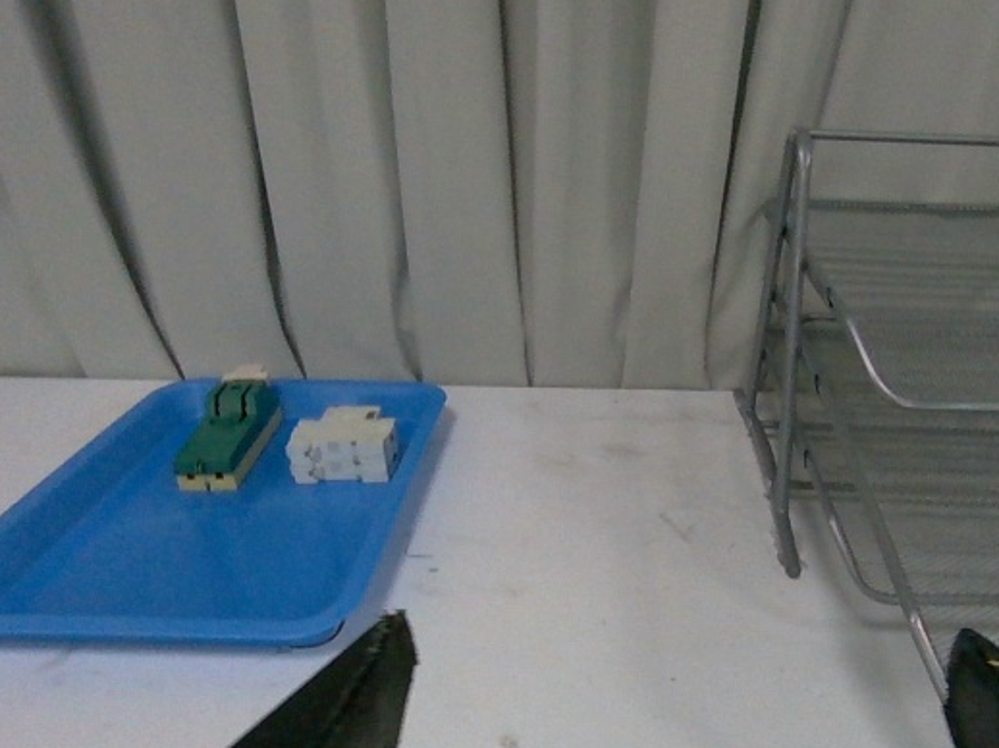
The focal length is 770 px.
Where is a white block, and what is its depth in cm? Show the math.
Pixel: (344, 448)
Endpoints: (288, 444), (396, 444)
Size in pixels = 396 − 288 = 108 px
Physical size ≈ 8.0 cm
Distance from the camera = focal length × physical size ÷ size in pixels = 770 × 8.0 ÷ 108 = 57.0 cm
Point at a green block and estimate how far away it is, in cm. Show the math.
Pixel: (224, 436)
Endpoints: (201, 419), (263, 451)
Size in pixels = √((263 − 201)² + (451 − 419)²) = 70 px
Physical size ≈ 5.4 cm
Distance from the camera = focal length × physical size ÷ size in pixels = 770 × 5.4 ÷ 70 = 59.4 cm
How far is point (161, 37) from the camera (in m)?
0.569
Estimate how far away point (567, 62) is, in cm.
57.0
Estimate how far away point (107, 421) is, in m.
0.678
